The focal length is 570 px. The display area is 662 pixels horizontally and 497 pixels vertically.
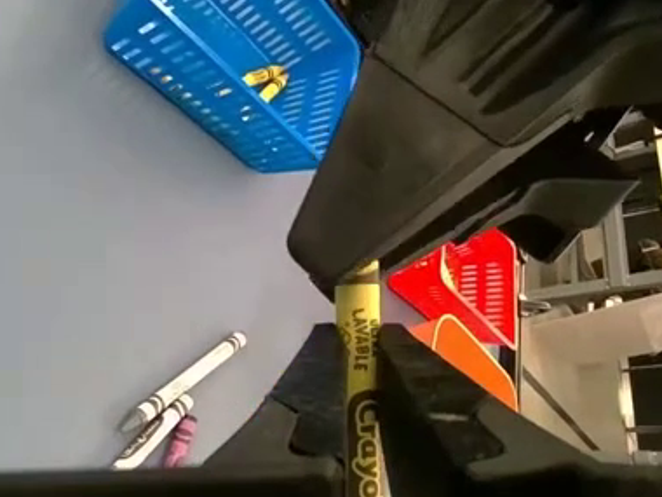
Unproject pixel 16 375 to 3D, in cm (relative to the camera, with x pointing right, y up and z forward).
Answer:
(-12.7, -5.1, 22.1)

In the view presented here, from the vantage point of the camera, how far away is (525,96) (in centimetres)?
9.6

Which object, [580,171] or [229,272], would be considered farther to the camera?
[229,272]

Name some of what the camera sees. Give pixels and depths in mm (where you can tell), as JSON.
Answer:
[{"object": "blue basket", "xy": [241, 56]}, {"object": "yellow crayon", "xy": [361, 426], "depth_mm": 96}]

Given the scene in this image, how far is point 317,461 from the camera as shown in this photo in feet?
0.196

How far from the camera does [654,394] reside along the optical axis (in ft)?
9.415

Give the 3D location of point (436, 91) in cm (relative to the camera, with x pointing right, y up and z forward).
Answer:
(1.8, 2.7, 9.8)

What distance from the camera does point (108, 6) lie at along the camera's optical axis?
298 mm

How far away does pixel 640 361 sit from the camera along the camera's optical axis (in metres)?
2.962

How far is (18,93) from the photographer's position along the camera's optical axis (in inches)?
9.68

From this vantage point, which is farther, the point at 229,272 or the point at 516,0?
the point at 229,272

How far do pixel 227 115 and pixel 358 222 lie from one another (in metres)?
0.238

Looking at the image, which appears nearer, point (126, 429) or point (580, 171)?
point (580, 171)

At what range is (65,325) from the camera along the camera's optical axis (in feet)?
0.794

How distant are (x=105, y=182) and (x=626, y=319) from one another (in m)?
3.054

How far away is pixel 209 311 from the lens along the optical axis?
31.2cm

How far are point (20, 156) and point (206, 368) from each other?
13.5 cm
